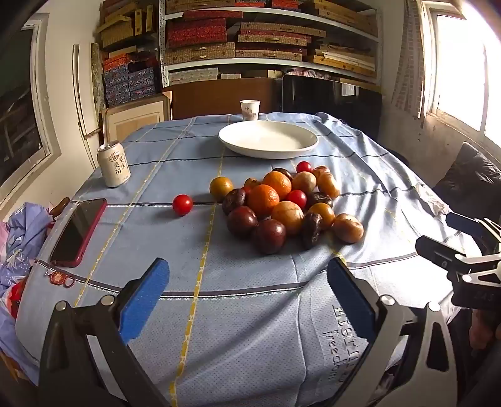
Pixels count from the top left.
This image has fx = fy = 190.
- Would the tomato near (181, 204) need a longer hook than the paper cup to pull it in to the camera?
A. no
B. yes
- A. no
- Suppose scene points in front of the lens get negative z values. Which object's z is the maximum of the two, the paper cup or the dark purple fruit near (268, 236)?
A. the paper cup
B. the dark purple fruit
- B. the dark purple fruit
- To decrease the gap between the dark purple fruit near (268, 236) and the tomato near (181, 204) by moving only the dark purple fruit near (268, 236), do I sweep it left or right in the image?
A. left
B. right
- A. left
